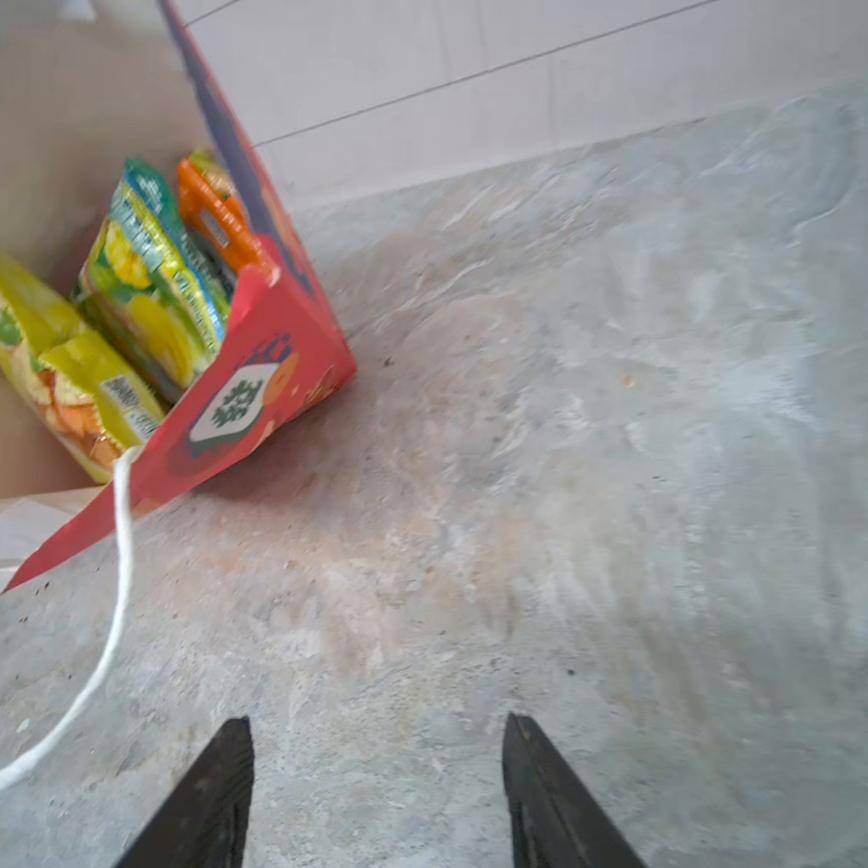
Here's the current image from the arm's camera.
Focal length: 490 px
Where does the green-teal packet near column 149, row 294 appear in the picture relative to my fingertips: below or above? above
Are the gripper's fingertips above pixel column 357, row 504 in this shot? no
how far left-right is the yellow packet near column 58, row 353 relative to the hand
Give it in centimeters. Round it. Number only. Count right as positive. -15
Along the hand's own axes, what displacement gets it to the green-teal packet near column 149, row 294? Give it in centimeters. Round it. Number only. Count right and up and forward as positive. (-11, 5, 21)
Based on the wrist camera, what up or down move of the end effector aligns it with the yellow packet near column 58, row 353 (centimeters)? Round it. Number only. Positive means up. 3
